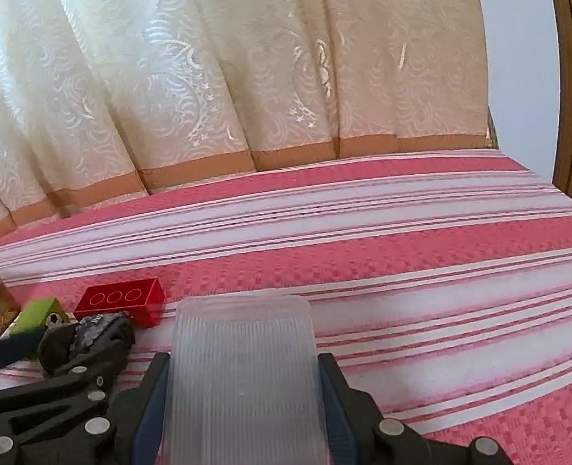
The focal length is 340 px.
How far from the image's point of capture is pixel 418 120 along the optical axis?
0.42 metres

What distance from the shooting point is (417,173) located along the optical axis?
37.9 cm

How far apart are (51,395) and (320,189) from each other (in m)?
0.32

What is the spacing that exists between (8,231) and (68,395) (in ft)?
1.61

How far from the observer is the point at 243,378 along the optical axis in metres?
0.10

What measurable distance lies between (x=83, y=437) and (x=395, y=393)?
14.5 cm

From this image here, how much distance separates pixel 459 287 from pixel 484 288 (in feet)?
0.07

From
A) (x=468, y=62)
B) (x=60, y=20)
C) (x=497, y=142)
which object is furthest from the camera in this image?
(x=497, y=142)

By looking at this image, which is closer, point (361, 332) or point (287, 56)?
point (361, 332)

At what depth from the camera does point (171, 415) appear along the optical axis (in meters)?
0.09

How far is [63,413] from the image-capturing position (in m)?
0.09

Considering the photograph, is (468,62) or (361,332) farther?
(468,62)

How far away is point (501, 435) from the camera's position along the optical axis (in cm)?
11.9

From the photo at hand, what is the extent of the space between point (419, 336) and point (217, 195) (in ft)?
0.93

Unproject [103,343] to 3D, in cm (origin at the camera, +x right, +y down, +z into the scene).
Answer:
(-10.7, 6.4, 17.0)

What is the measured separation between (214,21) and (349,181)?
24.8 cm

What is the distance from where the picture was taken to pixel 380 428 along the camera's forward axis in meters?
0.07

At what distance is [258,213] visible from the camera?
339 millimetres

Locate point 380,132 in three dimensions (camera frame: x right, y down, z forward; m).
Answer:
(0.128, -0.135, 0.427)

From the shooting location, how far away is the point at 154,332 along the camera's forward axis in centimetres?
20.8

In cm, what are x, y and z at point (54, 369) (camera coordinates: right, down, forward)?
(-13.7, 7.9, 15.4)

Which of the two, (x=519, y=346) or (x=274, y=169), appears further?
(x=274, y=169)

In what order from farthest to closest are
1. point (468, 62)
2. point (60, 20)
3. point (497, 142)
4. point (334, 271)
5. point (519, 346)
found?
point (497, 142), point (468, 62), point (60, 20), point (334, 271), point (519, 346)
